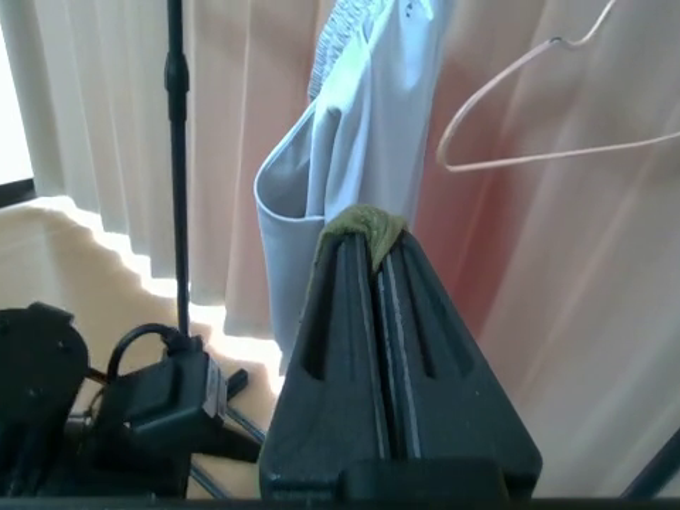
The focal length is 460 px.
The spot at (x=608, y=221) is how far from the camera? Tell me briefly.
Relative to the camera, the spot at (x=608, y=221) sits at a depth of 574 mm.
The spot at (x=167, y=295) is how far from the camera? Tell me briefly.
Relative to the camera, the spot at (x=167, y=295) sits at a depth of 1293 mm.
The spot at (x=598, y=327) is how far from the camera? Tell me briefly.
Relative to the camera, the spot at (x=598, y=327) sits at a depth of 635 mm.
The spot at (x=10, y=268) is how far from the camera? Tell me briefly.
Relative to the camera, the spot at (x=10, y=268) sits at a depth of 1321 mm.
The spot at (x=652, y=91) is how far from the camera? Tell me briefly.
Relative to the camera, the spot at (x=652, y=91) sits at a depth of 497 mm.
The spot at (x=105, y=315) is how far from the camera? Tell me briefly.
Relative to the camera, the spot at (x=105, y=315) sits at a depth of 1208 mm.
